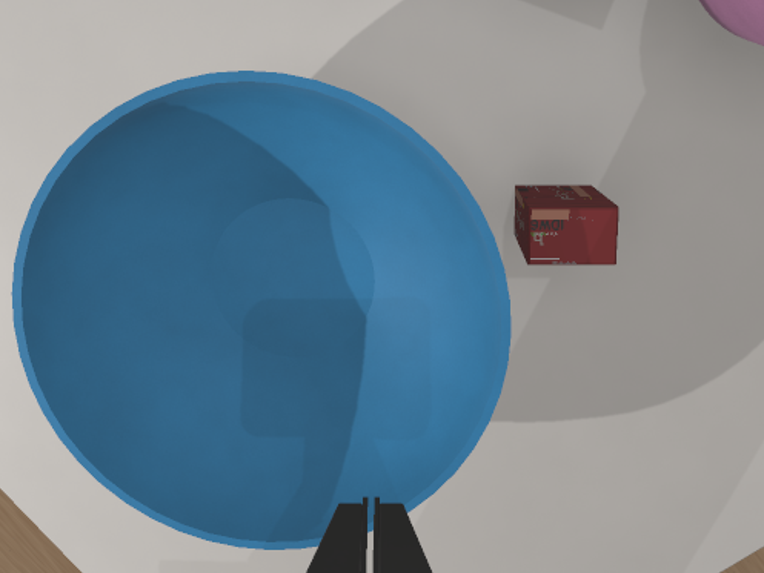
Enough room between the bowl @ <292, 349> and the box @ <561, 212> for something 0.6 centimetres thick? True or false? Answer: true
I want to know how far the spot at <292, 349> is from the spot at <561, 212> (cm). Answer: 14.0
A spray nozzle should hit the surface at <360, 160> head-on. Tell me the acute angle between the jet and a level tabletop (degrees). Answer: 45
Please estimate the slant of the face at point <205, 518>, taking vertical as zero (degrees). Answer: 8
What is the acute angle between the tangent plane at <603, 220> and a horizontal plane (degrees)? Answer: 0
